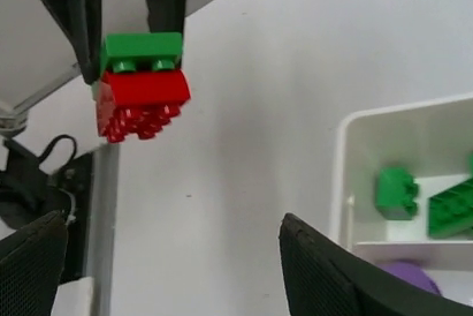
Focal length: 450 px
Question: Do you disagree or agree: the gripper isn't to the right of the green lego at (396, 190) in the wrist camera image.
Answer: Agree

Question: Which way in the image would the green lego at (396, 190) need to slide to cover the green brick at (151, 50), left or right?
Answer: Left

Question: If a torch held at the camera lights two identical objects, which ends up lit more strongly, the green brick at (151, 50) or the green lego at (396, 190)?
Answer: The green brick

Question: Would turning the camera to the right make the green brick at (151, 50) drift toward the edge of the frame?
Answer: Yes

